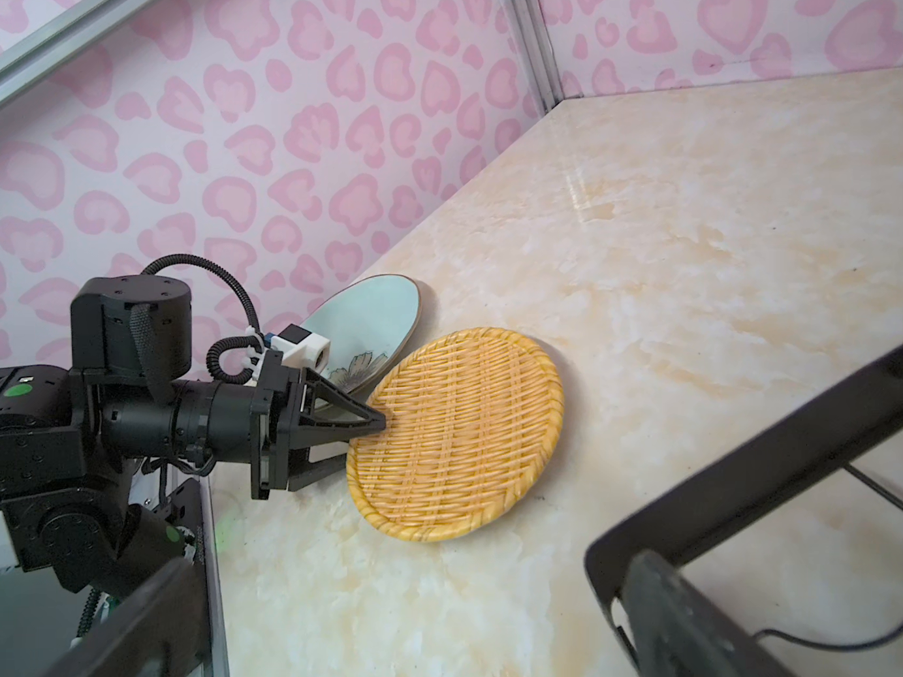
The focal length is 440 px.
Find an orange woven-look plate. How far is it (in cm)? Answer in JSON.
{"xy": [470, 401], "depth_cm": 35.2}
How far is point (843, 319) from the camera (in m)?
0.260
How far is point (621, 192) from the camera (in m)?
0.456
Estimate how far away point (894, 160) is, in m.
0.317
